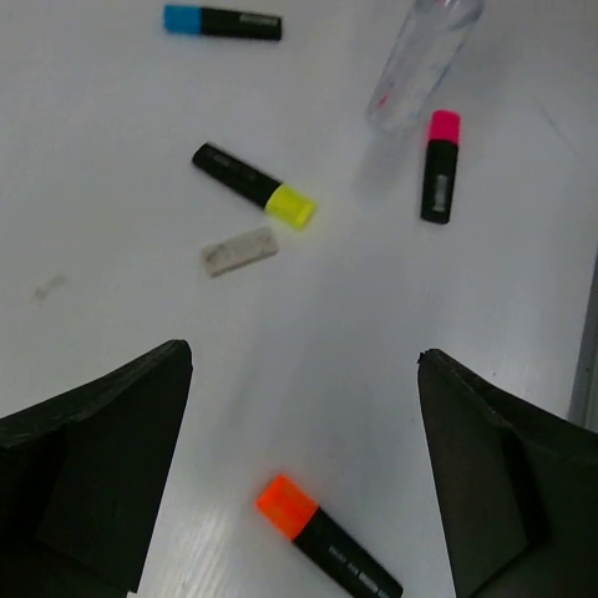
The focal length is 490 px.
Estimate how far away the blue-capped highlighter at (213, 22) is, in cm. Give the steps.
True span ≈ 10.4 cm
Edges: (163, 17), (280, 30)
Span in the image = √((280 - 163)² + (30 - 17)²) = 118 px
Depth = focal length × true span / span in the image = 490 × 10.4 / 118 = 43.2 cm
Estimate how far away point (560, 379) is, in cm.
36.7
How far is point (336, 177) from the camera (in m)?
0.406
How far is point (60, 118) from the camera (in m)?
0.396
